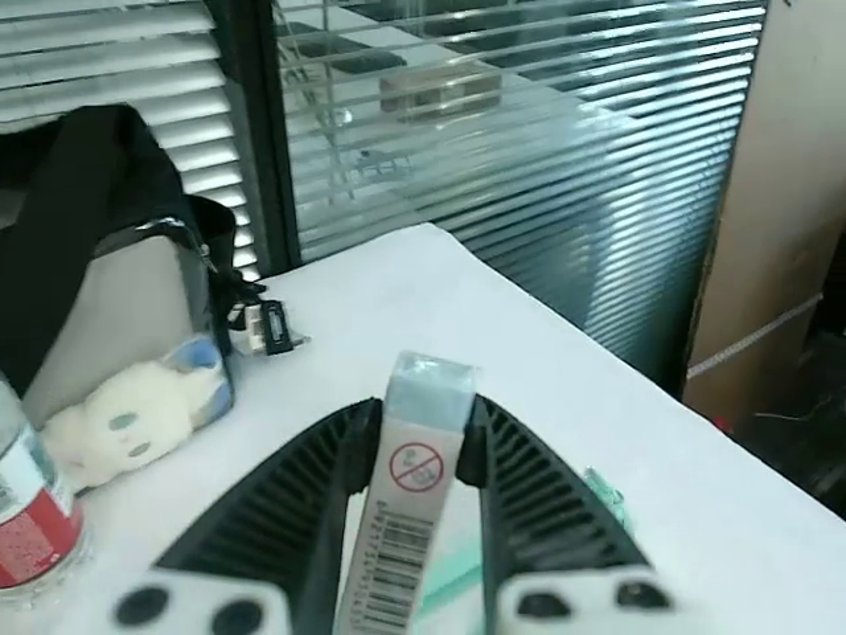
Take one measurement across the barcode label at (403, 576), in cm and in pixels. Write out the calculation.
Physical size ≈ 1.1 cm
Edges: (373, 570), (421, 581)
Size in pixels = sqrt((421 - 373)^2 + (581 - 570)^2) = 49 px
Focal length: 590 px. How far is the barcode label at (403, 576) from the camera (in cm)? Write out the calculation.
Depth = focal length * physical size / size in pixels = 590 * 1.1 / 49 = 13.2 cm
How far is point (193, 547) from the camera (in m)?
0.083
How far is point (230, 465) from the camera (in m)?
0.414
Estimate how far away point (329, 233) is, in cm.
65.0
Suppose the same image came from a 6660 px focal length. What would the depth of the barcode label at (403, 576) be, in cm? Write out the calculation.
Depth = focal length * physical size / size in pixels = 6660 * 1.1 / 49 = 149.5 cm
